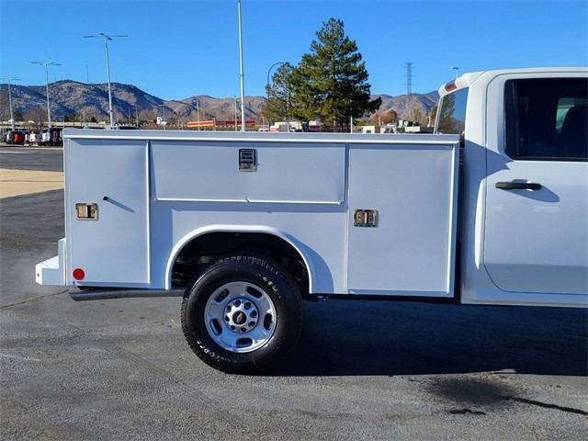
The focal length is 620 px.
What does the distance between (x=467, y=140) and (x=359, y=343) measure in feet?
6.93

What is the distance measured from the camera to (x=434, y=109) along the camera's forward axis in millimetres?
7297

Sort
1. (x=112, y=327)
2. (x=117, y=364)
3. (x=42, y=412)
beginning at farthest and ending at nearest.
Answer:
(x=112, y=327), (x=117, y=364), (x=42, y=412)

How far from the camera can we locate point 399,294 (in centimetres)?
459

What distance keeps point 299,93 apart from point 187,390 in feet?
155

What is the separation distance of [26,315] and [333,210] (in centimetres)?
372

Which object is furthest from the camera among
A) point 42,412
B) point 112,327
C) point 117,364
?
point 112,327

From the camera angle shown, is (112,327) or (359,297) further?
(112,327)

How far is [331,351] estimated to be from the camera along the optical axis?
5344 millimetres

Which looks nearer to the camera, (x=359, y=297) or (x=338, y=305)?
(x=359, y=297)

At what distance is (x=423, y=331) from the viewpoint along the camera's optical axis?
596 cm

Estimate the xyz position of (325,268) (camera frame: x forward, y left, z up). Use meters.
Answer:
(4.58, -0.23, -0.36)

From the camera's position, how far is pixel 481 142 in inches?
175

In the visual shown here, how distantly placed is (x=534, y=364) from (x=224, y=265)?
2685mm

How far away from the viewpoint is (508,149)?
4.43m

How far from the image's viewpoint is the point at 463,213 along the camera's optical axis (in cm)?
454

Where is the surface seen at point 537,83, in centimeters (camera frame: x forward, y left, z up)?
(448, -176, 99)

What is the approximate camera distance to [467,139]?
451cm

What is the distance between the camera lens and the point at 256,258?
4.68m

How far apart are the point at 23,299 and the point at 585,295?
578cm

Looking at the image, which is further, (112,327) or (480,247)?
(112,327)

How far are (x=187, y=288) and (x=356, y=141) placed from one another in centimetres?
169

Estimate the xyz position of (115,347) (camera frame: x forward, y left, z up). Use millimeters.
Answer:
(5383, 1550, -1104)
